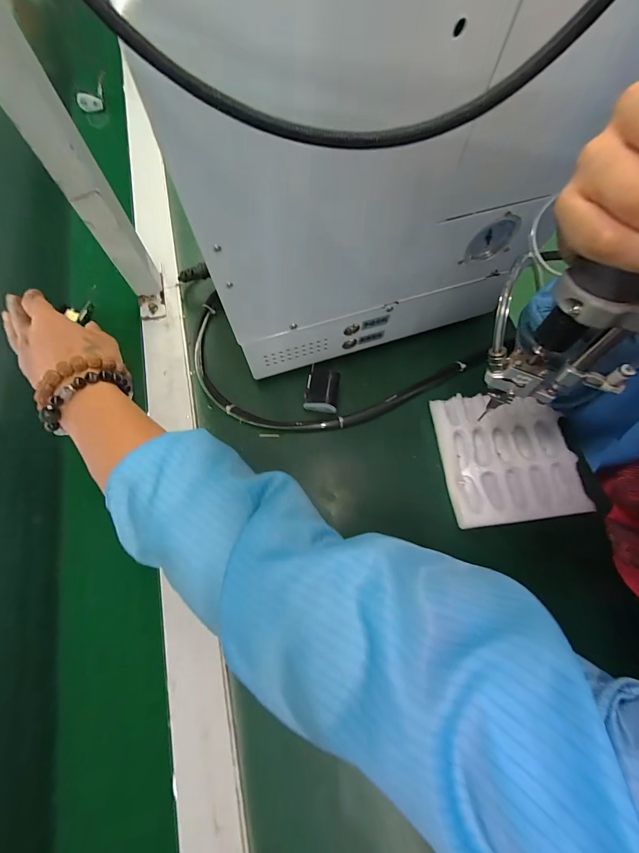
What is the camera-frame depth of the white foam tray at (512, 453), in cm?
33.0
